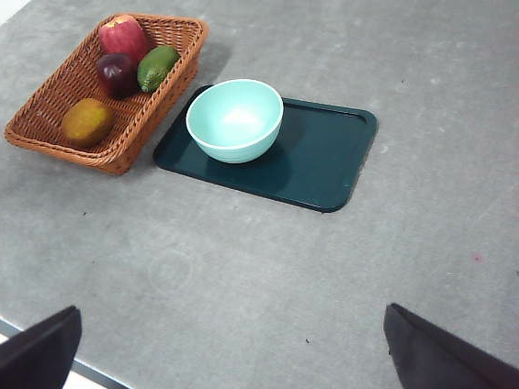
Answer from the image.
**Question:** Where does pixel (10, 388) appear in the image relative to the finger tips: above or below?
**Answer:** below

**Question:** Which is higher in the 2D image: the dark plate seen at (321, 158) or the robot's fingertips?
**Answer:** the dark plate seen at (321, 158)

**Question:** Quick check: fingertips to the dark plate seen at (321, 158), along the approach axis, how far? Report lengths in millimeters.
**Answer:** 402 mm

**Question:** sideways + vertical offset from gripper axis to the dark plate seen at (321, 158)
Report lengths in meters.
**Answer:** right: 0.110 m, down: 0.043 m

